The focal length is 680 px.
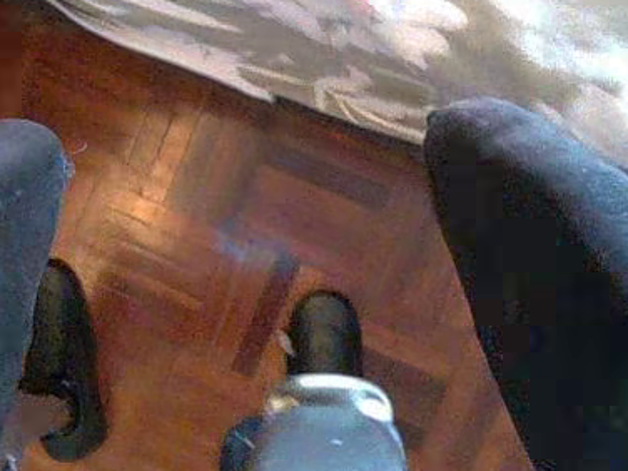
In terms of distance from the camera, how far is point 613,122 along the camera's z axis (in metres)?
0.306

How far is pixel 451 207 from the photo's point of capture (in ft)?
0.326

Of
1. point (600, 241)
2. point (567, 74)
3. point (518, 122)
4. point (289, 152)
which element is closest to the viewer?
point (600, 241)

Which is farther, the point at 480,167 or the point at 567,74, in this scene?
the point at 567,74

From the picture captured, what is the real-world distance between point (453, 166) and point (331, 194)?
0.569 metres

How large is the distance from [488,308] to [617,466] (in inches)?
0.99

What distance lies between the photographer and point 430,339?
26.91 inches

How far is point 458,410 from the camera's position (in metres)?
0.689

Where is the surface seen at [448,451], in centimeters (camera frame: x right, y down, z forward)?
(12.8, 21.1, 69.1)

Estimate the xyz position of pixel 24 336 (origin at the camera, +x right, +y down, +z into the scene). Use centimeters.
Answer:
(-3.7, 1.3, 8.3)

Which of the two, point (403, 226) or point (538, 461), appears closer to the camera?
point (538, 461)

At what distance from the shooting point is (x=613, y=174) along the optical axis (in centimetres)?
7.5

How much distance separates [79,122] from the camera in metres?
0.647

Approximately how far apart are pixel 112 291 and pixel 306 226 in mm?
208

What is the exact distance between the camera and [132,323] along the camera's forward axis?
0.670m

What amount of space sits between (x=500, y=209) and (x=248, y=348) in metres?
0.612

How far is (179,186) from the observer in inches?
25.93

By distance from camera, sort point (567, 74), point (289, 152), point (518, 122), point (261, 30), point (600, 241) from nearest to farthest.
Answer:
point (600, 241) < point (518, 122) < point (567, 74) < point (261, 30) < point (289, 152)

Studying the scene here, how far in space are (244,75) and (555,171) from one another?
41.0 centimetres

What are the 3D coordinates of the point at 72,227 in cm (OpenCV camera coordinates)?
(-24.7, -0.7, 65.7)

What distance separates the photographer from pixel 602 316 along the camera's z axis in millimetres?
67

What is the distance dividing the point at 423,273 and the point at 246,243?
0.177 m
